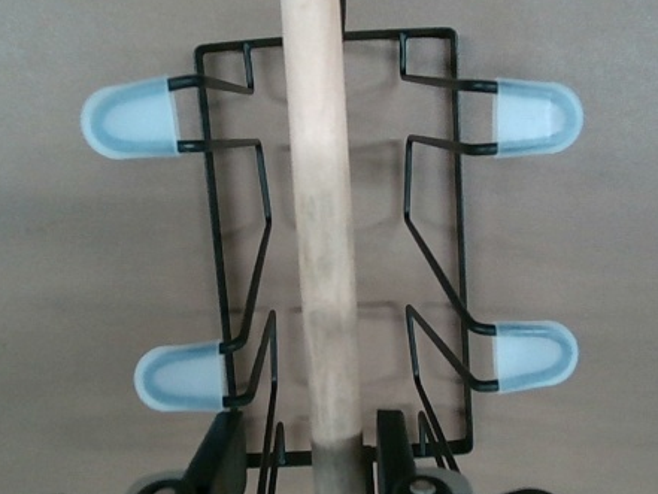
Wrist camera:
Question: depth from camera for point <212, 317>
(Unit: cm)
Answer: 31.9 centimetres.

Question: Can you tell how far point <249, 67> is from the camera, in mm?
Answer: 292 millimetres.

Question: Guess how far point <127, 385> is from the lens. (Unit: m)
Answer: 0.328 metres.

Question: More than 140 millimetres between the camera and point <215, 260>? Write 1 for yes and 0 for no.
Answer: 1

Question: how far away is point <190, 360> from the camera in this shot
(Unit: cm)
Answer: 16.2 centimetres.

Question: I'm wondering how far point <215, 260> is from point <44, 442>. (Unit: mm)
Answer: 147 millimetres.

